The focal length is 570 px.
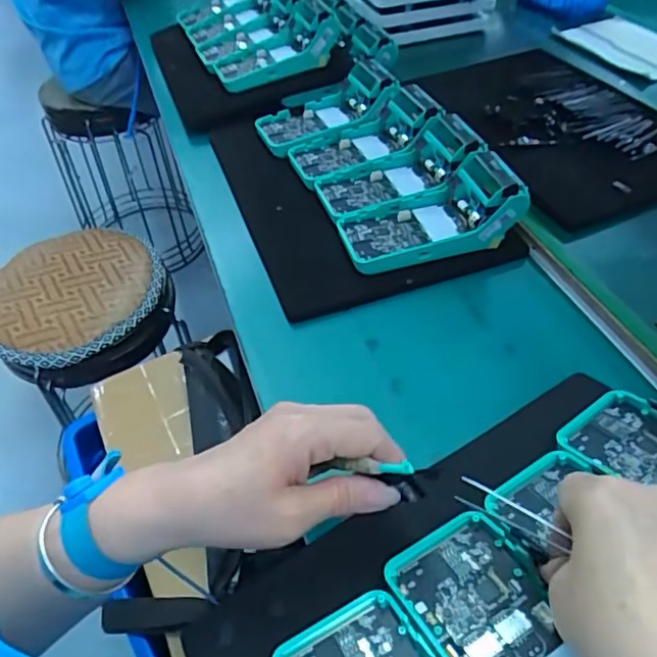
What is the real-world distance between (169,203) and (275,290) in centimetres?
120.6

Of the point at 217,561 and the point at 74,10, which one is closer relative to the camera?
the point at 217,561

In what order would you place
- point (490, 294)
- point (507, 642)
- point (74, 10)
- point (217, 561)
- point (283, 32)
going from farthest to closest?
point (74, 10) > point (283, 32) > point (490, 294) > point (217, 561) > point (507, 642)

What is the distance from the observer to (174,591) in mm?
500

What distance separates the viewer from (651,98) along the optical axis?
2.630 ft

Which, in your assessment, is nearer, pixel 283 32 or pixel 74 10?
pixel 283 32

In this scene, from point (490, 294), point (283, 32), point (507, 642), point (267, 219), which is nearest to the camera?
point (507, 642)

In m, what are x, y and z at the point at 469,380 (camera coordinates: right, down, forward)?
(0.116, 0.042, 0.474)

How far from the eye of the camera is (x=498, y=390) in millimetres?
462

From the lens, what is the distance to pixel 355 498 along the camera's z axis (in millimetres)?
322

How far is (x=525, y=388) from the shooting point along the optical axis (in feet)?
1.515

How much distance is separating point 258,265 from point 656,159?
465 millimetres

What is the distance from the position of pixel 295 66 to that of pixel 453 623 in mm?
692

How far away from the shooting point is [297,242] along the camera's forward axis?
0.582m

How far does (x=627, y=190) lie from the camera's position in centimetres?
61.5

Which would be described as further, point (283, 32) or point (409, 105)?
point (283, 32)

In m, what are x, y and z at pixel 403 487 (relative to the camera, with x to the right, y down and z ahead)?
(0.041, 0.087, 0.317)

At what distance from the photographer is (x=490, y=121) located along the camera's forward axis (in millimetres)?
657

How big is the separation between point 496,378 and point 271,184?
1.101 ft

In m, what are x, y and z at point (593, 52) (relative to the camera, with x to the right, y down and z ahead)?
(0.420, -0.438, 0.898)

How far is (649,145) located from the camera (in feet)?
2.150

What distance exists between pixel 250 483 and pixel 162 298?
2.173 feet
